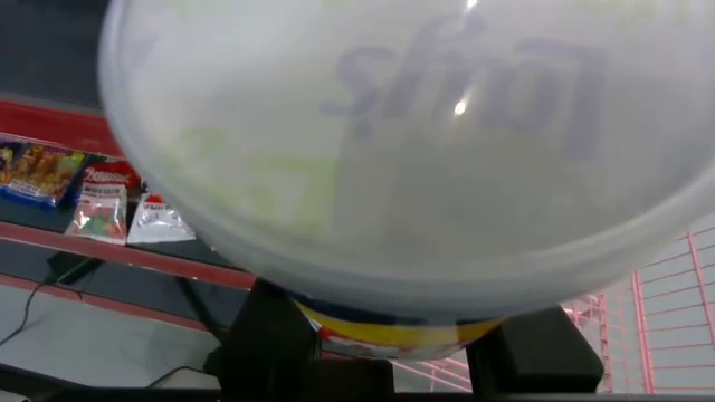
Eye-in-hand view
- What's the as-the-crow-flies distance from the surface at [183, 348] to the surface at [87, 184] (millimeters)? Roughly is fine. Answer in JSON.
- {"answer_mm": 580}
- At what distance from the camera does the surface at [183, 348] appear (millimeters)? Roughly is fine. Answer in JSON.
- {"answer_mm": 1083}
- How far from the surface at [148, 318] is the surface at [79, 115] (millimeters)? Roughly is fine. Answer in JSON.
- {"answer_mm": 978}
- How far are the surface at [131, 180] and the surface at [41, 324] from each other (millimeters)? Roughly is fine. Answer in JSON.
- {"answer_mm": 772}
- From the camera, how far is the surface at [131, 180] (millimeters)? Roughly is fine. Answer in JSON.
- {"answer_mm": 749}
